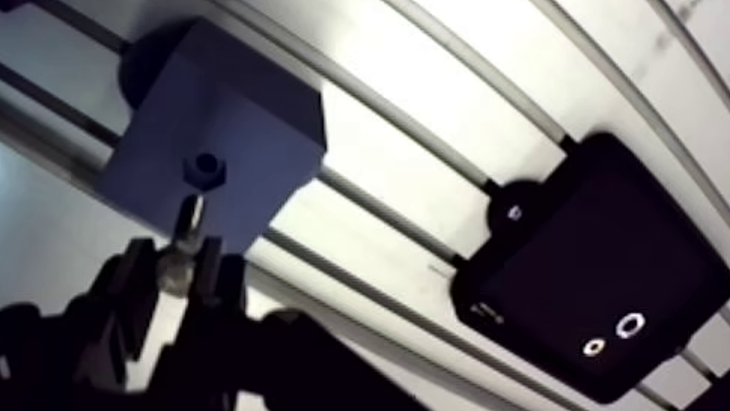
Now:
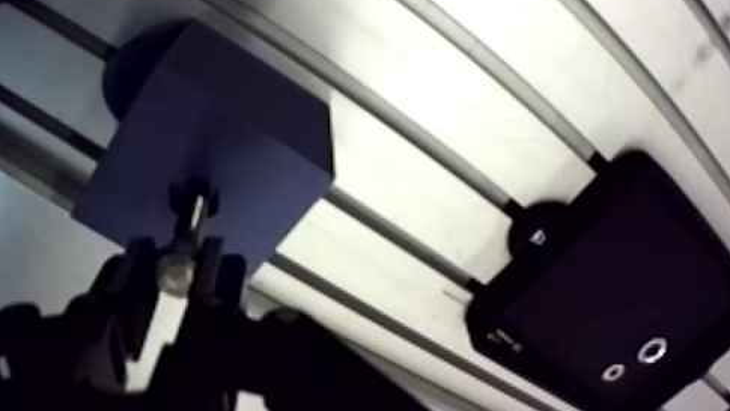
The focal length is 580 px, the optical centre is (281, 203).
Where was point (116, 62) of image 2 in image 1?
[131, 56]
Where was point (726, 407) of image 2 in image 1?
[707, 385]
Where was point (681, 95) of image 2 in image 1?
[643, 81]
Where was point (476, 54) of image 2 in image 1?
[452, 47]
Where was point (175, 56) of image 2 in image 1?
[188, 46]
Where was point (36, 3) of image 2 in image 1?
[59, 3]
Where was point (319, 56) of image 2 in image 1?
[311, 49]
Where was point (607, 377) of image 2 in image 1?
[588, 350]
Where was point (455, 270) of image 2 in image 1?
[439, 245]
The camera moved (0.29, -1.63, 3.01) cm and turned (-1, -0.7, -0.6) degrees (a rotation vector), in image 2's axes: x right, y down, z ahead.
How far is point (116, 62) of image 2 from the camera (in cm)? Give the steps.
In image 1: (131, 56)
Lens distortion: too large to triangulate
Depth ≈ 24.6 cm
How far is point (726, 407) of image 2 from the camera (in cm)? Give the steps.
In image 1: (707, 385)
Lens distortion: too large to triangulate
Depth ≈ 38.3 cm
